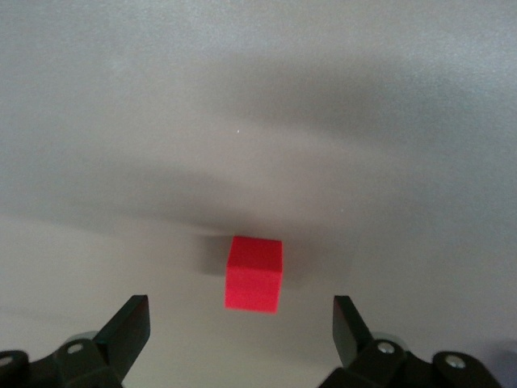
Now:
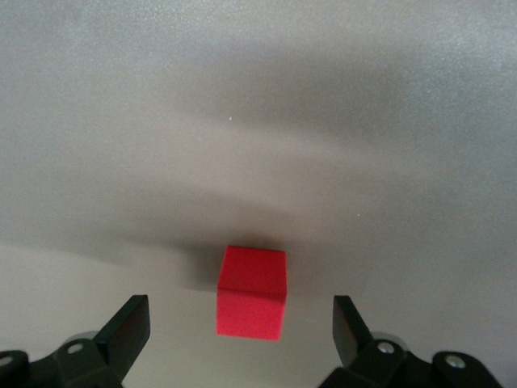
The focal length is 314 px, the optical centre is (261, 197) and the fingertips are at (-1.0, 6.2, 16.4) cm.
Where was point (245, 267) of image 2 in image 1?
[249, 251]
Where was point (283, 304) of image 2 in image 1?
[280, 284]
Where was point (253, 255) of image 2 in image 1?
[255, 242]
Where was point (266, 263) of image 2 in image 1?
[266, 250]
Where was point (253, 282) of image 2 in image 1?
[255, 265]
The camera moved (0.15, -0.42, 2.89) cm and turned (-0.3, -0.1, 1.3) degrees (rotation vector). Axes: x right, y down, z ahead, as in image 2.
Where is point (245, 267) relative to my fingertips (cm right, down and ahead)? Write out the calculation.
Same point in image 1: (249, 251)
Lens distortion: small
With the camera's turn undone = (249, 251) rotated by (0.3, 0.1, -1.3) degrees = (251, 250)
Parallax in y = 250 - 267 = -17 px
Pixels from centre = 250 - 197 = 53 px
Depth = (focal length * move down - pixels from centre * move ahead) / parallax = (314 * (-0.42) - 53 * 2.89) / (-17) = (-131.88 - 153.17) / (-17) = -285.05 / (-17) = 16.8 cm
Right of the camera = (x - centre x) * depth / focal length = (245 - 261) * 16.8 / 314 = -0.9 cm
Down from the camera = (y - centre y) * depth / focal length = (267 - 197) * 16.8 / 314 = 3.7 cm
From the fingertips = (right, down, depth) - fingertips = (-0.9, 3.7, 16.8) - (-1.0, 6.2, 16.4) = (0.1, -2.5, 0.4) cm
Between the fingers? no
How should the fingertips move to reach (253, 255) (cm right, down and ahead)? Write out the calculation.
Same point in image 1: (255, 242)
Lens distortion: small
With the camera's turn undone = (255, 242) rotated by (0.3, 0.1, -1.3) degrees = (257, 240)
Parallax in y = 240 - 255 = -15 px
Pixels from centre = 240 - 197 = 43 px
Depth = (focal length * move down - pixels from centre * move ahead) / parallax = (314 * (-0.42) - 43 * 2.89) / (-15) = (-131.88 - 124.27) / (-15) = -256.15 / (-15) = 17.1 cm
Right of the camera = (x - centre x) * depth / focal length = (253 - 261) * 17.1 / 314 = -0.4 cm
Down from the camera = (y - centre y) * depth / focal length = (255 - 197) * 17.1 / 314 = 3.2 cm
From the fingertips = (right, down, depth) - fingertips = (-0.4, 3.2, 17.1) - (-1.0, 6.2, 16.4) = (0.6, -3.0, 0.7) cm
Between the fingers? no
